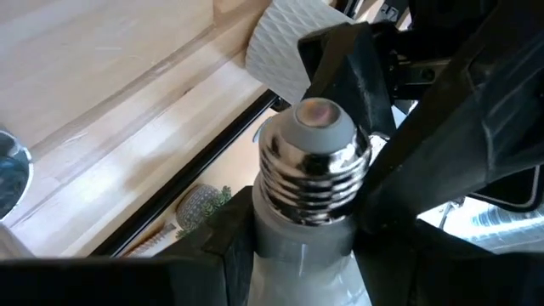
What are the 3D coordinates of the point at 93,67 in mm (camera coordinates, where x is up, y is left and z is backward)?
(59, 127, -194)

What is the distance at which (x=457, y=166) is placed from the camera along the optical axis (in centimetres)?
8.6

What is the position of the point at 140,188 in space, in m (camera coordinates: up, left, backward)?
(-0.043, 0.157, -0.323)

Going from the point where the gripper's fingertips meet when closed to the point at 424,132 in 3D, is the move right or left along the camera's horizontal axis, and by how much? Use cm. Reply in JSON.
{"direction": "right", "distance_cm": 3.3}

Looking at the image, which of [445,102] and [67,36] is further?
[67,36]

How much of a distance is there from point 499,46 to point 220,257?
3.58 inches

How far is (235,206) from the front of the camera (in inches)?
3.36

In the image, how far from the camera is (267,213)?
81 mm

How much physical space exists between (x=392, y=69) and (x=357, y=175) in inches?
4.91

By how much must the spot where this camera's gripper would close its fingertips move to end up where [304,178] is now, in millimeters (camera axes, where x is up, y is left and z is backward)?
(12, 3, 37)

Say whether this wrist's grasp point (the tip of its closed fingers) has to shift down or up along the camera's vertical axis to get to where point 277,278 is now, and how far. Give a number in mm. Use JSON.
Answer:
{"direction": "down", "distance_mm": 22}

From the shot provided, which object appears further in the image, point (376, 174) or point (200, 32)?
point (200, 32)

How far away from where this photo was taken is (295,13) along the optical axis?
0.29 metres

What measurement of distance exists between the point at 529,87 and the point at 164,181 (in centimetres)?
35.3

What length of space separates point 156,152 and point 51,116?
0.395 ft

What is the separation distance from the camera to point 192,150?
36.6 cm

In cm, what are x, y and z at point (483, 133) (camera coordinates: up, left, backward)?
(0.6, -6.2, -8.3)

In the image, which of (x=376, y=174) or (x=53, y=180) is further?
(x=53, y=180)

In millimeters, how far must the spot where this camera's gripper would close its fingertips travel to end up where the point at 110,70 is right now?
181

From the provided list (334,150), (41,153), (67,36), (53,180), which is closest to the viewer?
(334,150)

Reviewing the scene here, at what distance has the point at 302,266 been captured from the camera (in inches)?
3.27

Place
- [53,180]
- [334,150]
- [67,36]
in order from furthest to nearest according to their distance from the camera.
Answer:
[53,180], [67,36], [334,150]

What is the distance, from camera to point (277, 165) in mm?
74

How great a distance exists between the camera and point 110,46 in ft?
0.63

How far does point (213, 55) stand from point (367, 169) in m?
0.25

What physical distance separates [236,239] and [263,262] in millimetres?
20

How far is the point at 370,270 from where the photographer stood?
8.4cm
